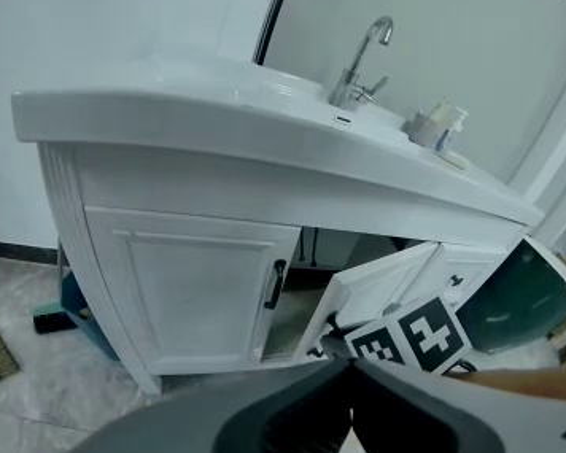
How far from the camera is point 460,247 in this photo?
42.5 centimetres

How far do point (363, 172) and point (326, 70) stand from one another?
2.163 feet

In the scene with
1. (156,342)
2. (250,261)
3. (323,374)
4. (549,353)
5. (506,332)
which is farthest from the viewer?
(549,353)

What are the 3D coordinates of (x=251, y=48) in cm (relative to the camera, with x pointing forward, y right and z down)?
(57.6, -10.3, -46.8)

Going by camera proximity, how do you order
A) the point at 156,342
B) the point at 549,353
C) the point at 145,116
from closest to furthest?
1. the point at 145,116
2. the point at 156,342
3. the point at 549,353

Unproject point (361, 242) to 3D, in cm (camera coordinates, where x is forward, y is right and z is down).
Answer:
(69.8, 23.7, 4.7)

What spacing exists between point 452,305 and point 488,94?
99.1cm

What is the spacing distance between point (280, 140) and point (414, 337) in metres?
0.220

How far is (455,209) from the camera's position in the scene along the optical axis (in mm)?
356

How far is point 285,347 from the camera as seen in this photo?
638mm

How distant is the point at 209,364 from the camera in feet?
1.782

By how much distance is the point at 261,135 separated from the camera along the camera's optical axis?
0.771 feet

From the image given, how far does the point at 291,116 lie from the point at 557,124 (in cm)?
173.4

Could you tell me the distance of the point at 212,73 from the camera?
570 millimetres

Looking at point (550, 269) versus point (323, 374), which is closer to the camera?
point (323, 374)

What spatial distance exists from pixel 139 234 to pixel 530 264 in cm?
109.1

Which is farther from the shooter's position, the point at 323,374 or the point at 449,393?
the point at 323,374

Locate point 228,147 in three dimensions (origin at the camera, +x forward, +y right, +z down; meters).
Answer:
(0.237, -0.055, -0.078)

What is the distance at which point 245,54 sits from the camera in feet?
1.918

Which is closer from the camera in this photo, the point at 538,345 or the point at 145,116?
the point at 145,116

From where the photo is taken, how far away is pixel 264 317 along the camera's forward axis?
465 millimetres

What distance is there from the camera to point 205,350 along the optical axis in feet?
1.670

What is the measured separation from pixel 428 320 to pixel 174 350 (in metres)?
0.529
